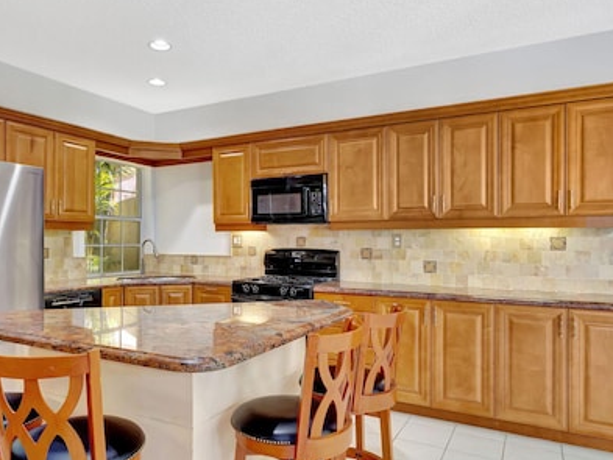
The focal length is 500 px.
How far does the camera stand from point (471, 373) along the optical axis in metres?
3.42

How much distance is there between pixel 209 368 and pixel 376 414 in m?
1.09

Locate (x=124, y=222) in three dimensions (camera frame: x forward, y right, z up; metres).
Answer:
(5.30, -2.00, 0.09)

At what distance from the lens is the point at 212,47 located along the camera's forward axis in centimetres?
364

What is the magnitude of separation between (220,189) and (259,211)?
0.52 m

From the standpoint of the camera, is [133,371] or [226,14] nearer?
[133,371]

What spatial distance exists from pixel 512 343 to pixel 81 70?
390 cm

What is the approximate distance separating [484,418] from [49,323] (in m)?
2.82

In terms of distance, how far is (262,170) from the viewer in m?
4.50

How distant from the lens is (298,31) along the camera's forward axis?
11.2 feet

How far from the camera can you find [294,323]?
6.69 ft

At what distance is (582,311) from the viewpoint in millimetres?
3146

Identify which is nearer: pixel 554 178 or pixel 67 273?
pixel 554 178

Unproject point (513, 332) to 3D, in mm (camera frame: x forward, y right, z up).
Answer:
(3310, 1321, -663)

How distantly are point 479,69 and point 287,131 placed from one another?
158 cm

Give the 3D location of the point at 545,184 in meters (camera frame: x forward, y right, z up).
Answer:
(3.47, 1.58, 0.30)

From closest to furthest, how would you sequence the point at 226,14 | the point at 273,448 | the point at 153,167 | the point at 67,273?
the point at 273,448 → the point at 226,14 → the point at 67,273 → the point at 153,167

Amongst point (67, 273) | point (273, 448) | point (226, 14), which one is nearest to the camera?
point (273, 448)

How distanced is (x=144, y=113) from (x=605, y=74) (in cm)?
422

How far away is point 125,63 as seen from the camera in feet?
12.8

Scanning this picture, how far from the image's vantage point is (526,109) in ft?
11.6

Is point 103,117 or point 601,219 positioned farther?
point 103,117

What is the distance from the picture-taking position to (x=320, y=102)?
4.55 metres
